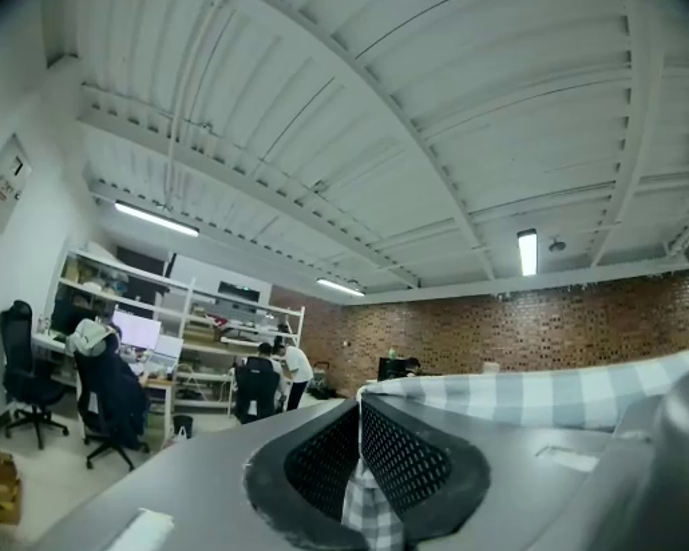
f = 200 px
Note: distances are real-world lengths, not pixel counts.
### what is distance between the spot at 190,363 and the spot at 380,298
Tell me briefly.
~12.7 feet

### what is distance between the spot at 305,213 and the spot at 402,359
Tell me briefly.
~10.5 feet

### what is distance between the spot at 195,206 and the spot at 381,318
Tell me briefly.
~13.4 feet

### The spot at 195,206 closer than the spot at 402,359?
yes

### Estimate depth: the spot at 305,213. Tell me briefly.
Close to 7.7 feet.

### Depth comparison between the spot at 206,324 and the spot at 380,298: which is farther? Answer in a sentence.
It would be the spot at 380,298.

